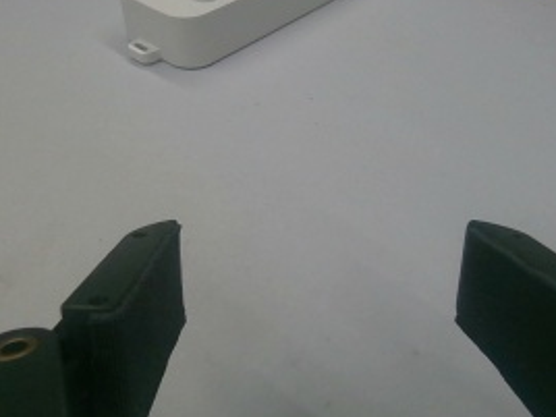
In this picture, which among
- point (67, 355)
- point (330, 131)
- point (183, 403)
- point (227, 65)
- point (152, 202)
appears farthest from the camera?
point (227, 65)

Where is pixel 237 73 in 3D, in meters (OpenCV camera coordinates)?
(-0.024, -0.078, 0.264)

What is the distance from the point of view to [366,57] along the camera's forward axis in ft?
0.933

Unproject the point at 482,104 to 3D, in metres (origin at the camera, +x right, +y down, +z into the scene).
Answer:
(0.115, -0.058, 0.256)

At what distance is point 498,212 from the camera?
0.200 metres

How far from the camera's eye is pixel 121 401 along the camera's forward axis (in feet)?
0.218

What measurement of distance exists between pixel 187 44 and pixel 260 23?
5.6cm

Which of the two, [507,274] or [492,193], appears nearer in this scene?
[507,274]

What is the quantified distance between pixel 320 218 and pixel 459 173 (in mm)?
75

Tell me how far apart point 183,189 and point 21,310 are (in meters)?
0.079

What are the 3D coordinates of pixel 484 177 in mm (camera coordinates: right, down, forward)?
(98, -15, 215)

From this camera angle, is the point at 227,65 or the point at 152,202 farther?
the point at 227,65

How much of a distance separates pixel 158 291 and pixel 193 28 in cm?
20.3

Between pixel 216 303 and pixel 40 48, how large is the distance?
21.3cm

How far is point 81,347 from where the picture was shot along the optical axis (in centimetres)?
6.6

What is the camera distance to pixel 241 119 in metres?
0.236

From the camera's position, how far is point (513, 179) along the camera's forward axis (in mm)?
215

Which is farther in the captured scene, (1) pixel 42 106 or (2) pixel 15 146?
(1) pixel 42 106

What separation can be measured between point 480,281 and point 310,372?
0.251 feet

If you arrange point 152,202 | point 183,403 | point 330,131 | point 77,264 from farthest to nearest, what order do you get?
point 330,131
point 152,202
point 77,264
point 183,403

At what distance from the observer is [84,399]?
66mm

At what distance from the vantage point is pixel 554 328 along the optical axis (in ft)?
0.233

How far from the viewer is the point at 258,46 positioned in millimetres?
286
